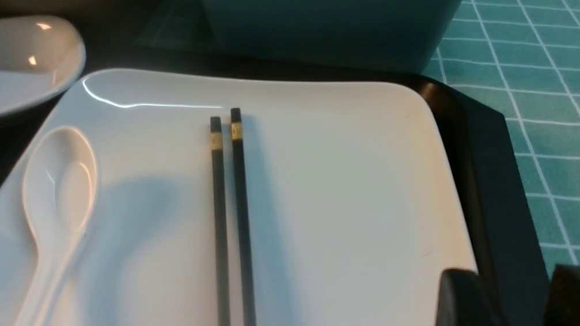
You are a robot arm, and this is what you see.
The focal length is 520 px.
Operator: Please report how much more distance separates the camera from the spot at x=433, y=25 than from the black chopsticks seen at x=242, y=213. Give it in millimetres. No need to be exact. Format: JSON
Robot: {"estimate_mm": 93}
Operator: please estimate depth for the spot at x=459, y=163
Give it in millimetres. No need to be exact. Format: JSON
Robot: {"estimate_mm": 302}
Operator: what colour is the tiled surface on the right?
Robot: green with pale lines
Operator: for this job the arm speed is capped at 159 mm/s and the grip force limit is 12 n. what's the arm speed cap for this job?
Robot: the arm speed is capped at 159 mm/s.
Operator: If I'm looking through this camera, how far away is the spot at x=266, y=35? Give it in millimetres. No need to be exact. Format: JSON
Robot: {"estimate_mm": 408}
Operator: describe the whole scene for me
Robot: a white plate with rounded corners sits on a black tray, with a pair of dark chopsticks and a white spoon lying on it. part of another white dish shows at the top left, and there's a green tiled surface to the right. dark gripper fingers poke in at the bottom right.
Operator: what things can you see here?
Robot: plate, chopsticks, spoon, small dish, tray
Operator: Along the optical axis, what's the offset from the white spoon seen at x=56, y=184 to the spot at x=396, y=105? Give it in millimetres. No need to be exact. Format: JSON
Robot: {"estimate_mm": 52}
